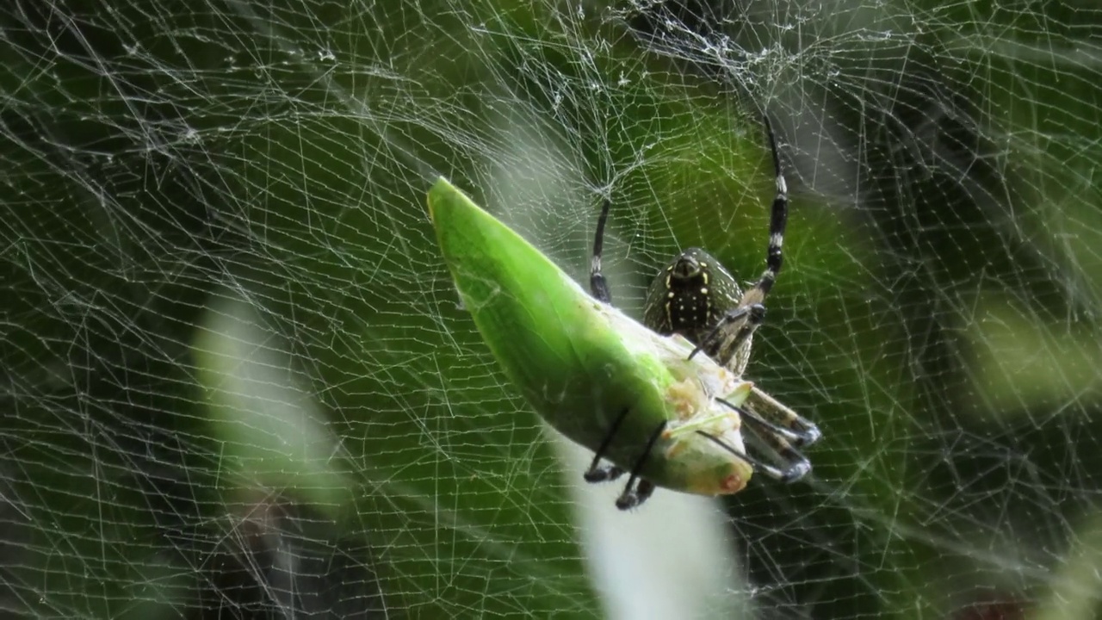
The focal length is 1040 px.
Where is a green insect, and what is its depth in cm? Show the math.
Location: (627, 356)
Edge pixels: (429, 211), (809, 469)
Size in the image = √((809 - 429)² + (469 - 211)²) = 459 px
Real size ≈ 2.1 cm
Depth = focal length × real size / size in the image = 1040 × 2.1 / 459 = 4.8 cm
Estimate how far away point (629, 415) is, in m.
0.047
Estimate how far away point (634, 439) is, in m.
0.048
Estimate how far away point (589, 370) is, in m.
0.045
